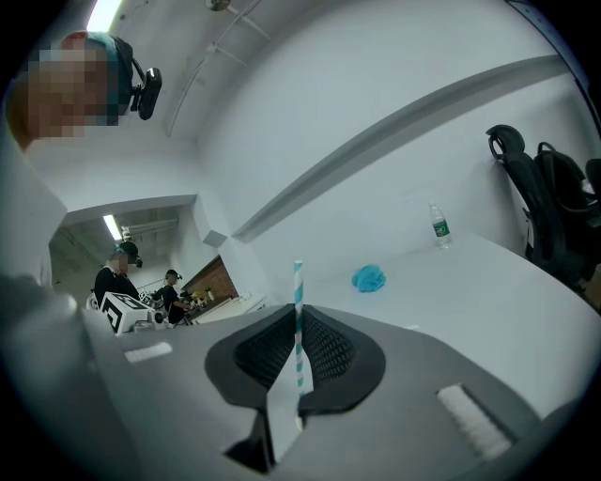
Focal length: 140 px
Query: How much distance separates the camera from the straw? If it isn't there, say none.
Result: 4.1 in
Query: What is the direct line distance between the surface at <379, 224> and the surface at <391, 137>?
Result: 22.5 in
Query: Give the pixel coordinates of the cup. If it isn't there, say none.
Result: none
